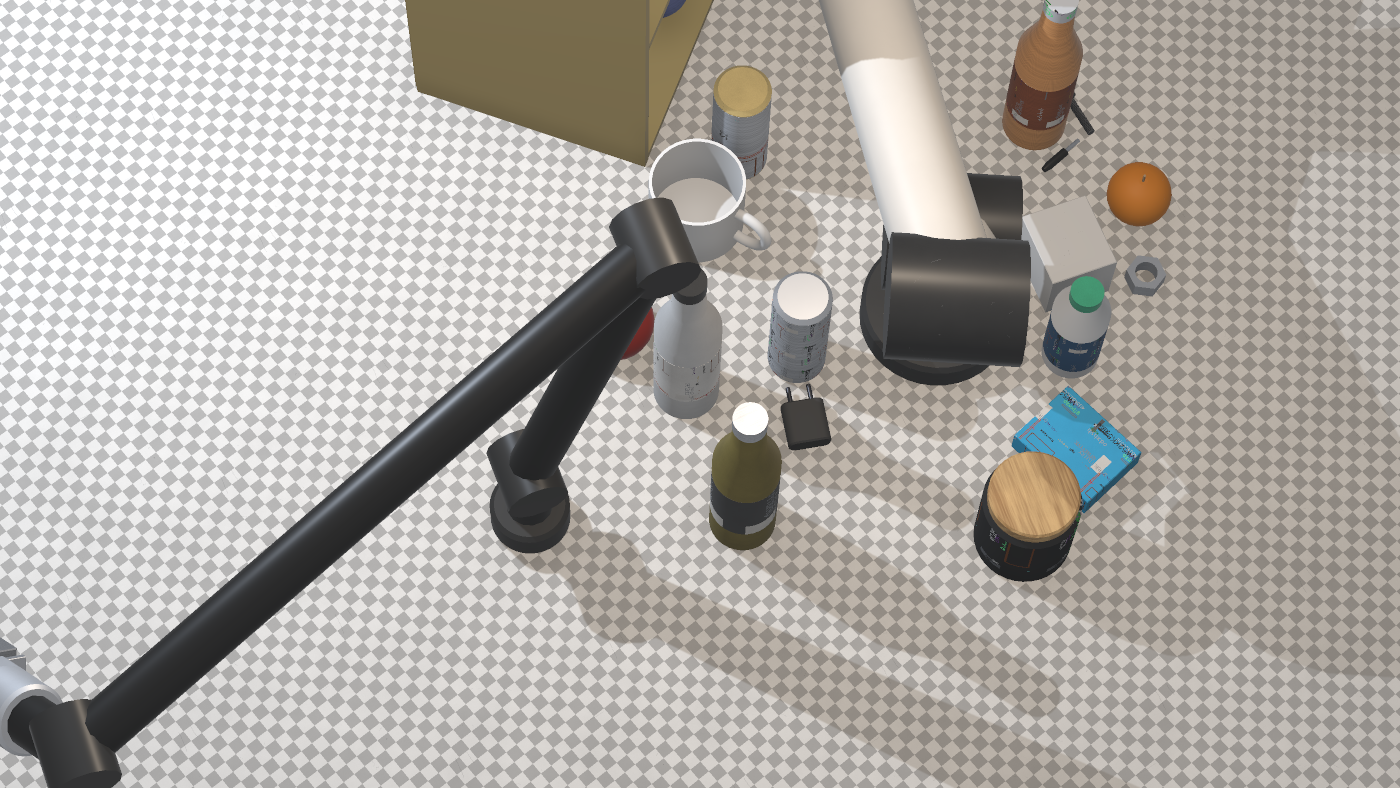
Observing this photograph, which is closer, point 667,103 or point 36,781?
point 36,781

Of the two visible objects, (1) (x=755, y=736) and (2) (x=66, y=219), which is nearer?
(1) (x=755, y=736)

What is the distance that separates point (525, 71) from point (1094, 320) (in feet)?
1.853

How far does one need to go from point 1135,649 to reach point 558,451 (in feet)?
1.809

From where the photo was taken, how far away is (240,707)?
2.938m

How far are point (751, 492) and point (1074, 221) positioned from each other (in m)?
0.429

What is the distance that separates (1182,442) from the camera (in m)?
3.053

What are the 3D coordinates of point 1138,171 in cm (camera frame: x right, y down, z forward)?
(40.5, -20.5, 310.2)

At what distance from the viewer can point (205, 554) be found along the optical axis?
2.994 m

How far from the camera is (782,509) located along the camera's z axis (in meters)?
3.020

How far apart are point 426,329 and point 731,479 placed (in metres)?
0.375

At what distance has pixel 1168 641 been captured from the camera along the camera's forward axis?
2977mm

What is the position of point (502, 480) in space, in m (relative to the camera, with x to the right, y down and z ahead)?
(-0.170, 0.075, 2.896)

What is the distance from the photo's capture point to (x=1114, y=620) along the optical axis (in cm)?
298.4

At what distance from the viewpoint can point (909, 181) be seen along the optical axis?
9.312ft

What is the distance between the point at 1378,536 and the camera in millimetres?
3020

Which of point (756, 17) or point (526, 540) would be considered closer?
point (526, 540)
